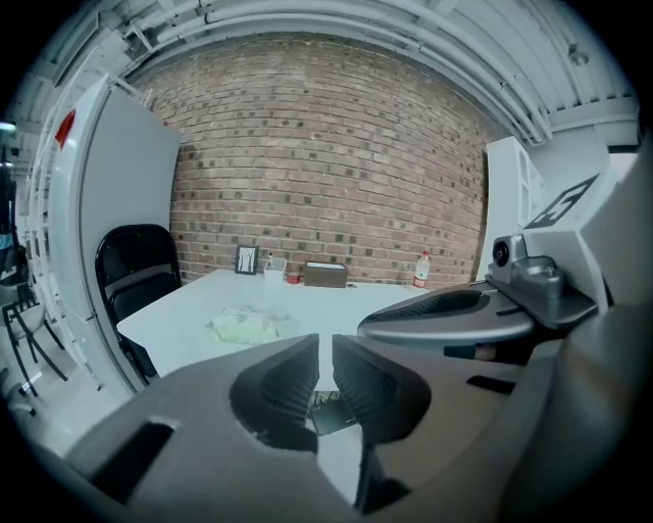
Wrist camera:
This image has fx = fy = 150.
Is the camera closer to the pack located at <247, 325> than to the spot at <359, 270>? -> yes
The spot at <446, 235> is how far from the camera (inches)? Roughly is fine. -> about 35 in
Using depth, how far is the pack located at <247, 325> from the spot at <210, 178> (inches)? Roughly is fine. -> about 32 in
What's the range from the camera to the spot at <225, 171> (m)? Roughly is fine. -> about 0.66 m
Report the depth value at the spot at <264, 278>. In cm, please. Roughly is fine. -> about 73 cm
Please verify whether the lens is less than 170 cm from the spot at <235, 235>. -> yes
